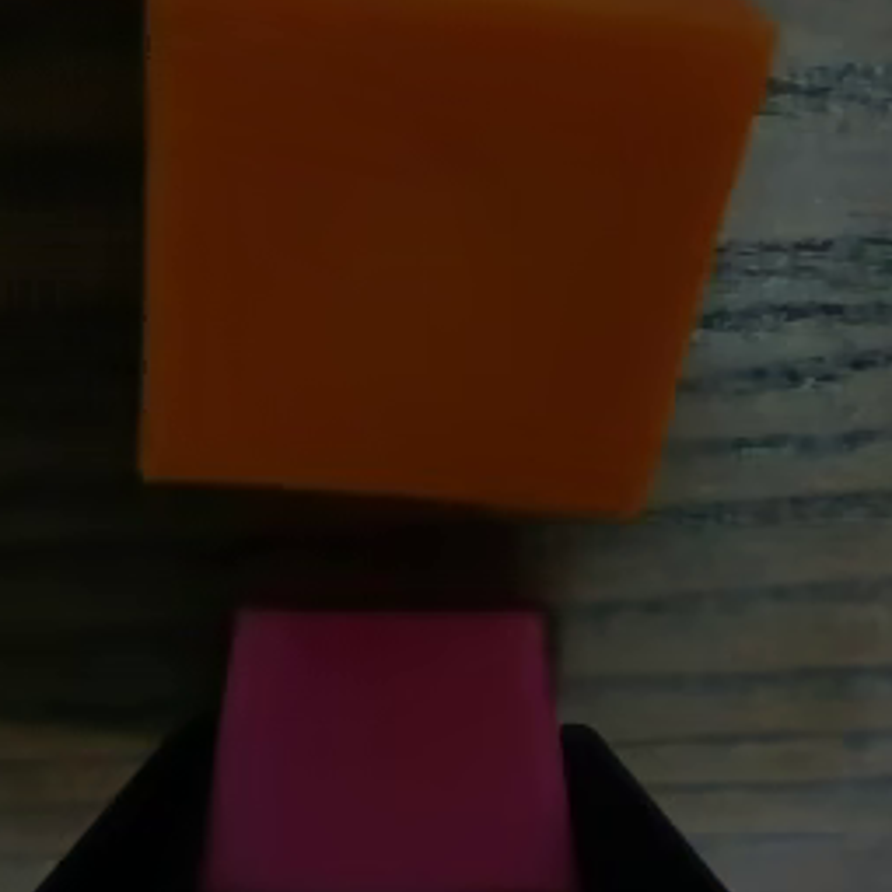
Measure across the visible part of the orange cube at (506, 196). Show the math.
Real size: about 2.3 cm
Opposite edges: (149, 167), (717, 214)
Size in pixels = sqrt((717 - 149)^2 + (214 - 167)^2) = 570 px
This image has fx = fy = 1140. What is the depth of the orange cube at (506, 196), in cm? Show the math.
Depth = focal length * real size / size in pixels = 1140 * 2.3 / 570 = 4.6 cm
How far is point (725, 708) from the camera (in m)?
0.103
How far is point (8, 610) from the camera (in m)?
0.095
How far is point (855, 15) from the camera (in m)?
0.071
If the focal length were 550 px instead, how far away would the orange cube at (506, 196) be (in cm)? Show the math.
Depth = focal length * real size / size in pixels = 550 * 2.3 / 570 = 2.2 cm
